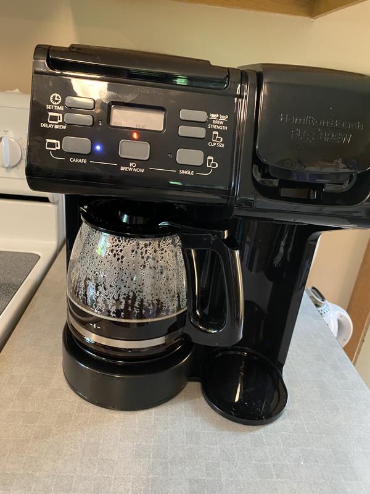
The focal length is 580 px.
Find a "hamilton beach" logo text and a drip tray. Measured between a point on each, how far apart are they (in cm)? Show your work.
"hamilton beach" logo text: pixel (319, 129), depth ≈ 53.7 cm
Drip tray: pixel (243, 386), depth ≈ 71.2 cm
Difference across the image ≈ 28.2 cm
Depth difference = 71.2 - 53.7 = 17.5 cm
Total distance = √(difference across the image² + depth difference²) = √(28.2² + 17.5²) = 33.2 cm
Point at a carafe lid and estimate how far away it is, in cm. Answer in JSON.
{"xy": [129, 217], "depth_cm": 62.6}
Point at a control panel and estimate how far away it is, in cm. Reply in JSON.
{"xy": [132, 135], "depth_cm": 53.3}
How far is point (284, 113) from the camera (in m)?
0.54
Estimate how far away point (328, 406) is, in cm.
70.1
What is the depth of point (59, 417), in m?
0.63
